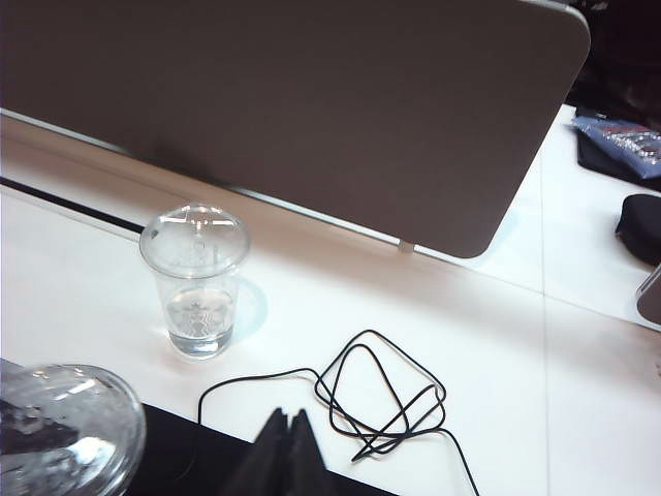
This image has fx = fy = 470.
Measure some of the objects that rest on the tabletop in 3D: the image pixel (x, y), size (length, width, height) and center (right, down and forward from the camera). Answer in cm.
1. clear plastic cup: [194, 252]; [8.9, 7.8, 15.1]; [-13.0, 4.5, 47.0] cm

